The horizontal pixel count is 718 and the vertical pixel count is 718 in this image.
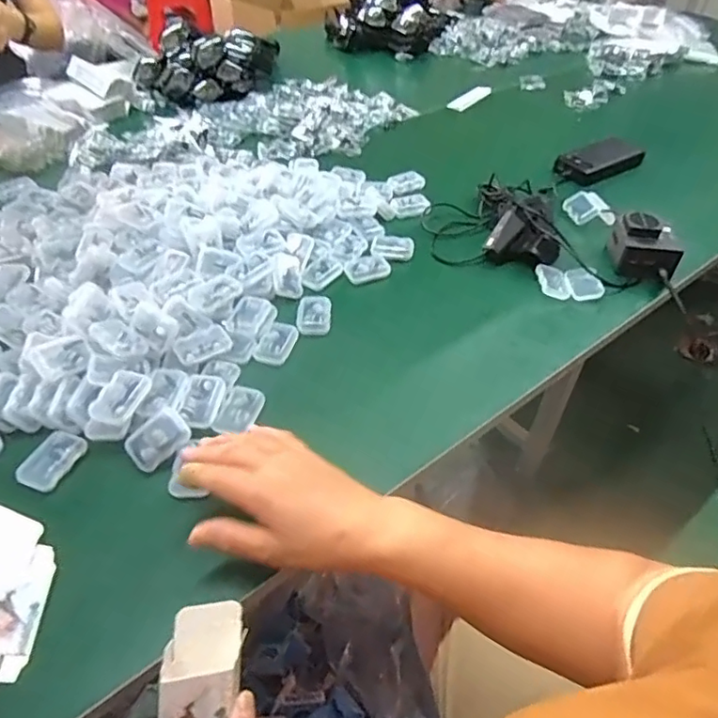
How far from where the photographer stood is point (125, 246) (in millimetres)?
661

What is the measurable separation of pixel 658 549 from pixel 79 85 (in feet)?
4.780

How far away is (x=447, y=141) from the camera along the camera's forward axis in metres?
1.070

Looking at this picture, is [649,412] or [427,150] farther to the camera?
[649,412]

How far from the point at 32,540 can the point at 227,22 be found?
86.19 inches

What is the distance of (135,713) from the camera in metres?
0.316

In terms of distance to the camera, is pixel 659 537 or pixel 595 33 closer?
pixel 659 537

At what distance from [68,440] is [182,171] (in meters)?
0.445

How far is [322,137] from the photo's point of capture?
3.086 ft

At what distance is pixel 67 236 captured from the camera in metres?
0.686

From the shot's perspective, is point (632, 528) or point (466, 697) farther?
point (632, 528)

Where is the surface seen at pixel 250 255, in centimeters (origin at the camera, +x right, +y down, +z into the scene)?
(-12.8, -12.2, 65.7)

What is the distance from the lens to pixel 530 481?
1229 millimetres

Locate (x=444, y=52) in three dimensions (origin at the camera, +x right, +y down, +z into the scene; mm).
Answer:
(200, -720, 1308)

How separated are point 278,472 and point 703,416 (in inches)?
55.14

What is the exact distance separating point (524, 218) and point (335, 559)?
51.0cm

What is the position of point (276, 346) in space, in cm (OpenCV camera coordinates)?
(-8.8, -1.4, 59.8)

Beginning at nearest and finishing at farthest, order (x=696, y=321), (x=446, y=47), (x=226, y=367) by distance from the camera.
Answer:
(x=226, y=367) → (x=446, y=47) → (x=696, y=321)

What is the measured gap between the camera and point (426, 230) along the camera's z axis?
2.505 ft

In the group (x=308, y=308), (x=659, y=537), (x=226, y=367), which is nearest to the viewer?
(x=226, y=367)

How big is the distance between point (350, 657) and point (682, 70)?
1.404 m

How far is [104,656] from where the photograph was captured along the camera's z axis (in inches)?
17.20

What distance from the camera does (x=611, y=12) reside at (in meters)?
1.403
